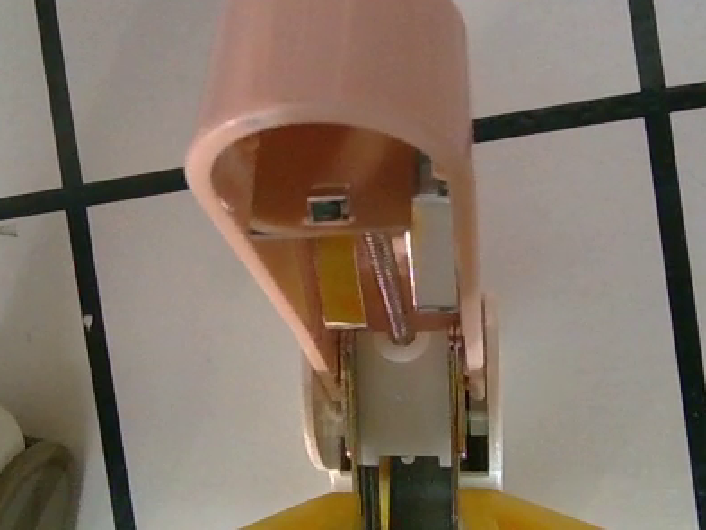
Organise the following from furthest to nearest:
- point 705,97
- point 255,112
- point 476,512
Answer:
point 705,97 > point 476,512 > point 255,112

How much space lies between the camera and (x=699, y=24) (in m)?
0.109

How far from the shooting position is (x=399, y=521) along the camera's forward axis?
0.300 ft

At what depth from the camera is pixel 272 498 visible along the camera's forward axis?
0.124 metres

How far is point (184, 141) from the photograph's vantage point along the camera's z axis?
124 millimetres

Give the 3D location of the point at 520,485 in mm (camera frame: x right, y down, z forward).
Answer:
(28, 37, 116)

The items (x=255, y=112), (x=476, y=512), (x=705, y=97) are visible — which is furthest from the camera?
(x=705, y=97)

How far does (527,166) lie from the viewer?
114mm

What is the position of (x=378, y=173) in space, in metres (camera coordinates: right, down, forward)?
(0.002, -0.008, 0.059)

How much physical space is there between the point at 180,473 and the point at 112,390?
1.9 centimetres

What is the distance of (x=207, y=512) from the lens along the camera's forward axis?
12.6 cm

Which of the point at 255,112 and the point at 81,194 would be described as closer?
the point at 255,112

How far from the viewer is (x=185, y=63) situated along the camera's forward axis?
124 mm

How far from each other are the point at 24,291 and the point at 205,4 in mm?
60

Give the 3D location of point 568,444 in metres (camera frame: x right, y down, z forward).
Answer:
(0.035, 0.029, 0.114)

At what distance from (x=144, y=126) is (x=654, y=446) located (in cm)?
10.1

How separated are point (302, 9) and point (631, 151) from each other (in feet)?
0.256

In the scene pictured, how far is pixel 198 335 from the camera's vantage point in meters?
0.125

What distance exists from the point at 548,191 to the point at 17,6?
0.099 meters

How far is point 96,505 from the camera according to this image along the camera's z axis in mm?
130

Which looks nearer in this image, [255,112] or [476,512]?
[255,112]
